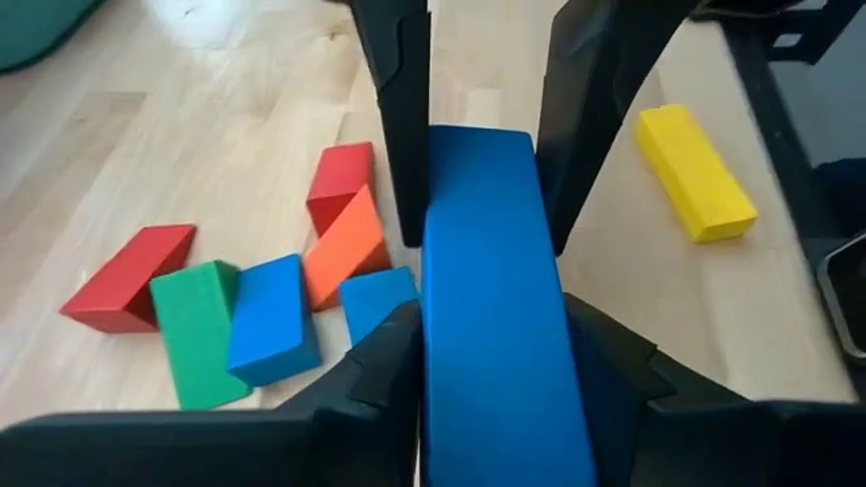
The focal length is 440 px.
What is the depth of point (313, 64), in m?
0.291
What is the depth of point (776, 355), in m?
0.175
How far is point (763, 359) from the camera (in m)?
0.174
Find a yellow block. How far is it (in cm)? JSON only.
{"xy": [694, 171], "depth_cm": 20.5}
